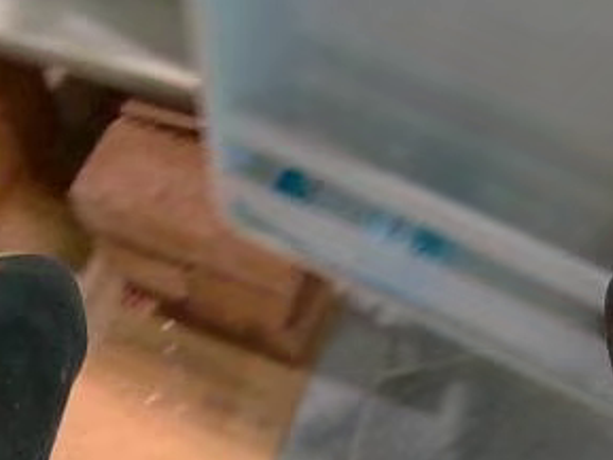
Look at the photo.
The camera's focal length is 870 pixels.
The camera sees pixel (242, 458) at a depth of 85.2 cm.
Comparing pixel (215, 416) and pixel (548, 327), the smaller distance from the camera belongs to pixel (548, 327).
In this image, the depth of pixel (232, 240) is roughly 74.7 cm.
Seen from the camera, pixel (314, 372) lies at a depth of 90.3 cm.
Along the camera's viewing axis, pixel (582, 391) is 54.8 cm out.
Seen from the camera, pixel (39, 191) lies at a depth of 100.0 cm.
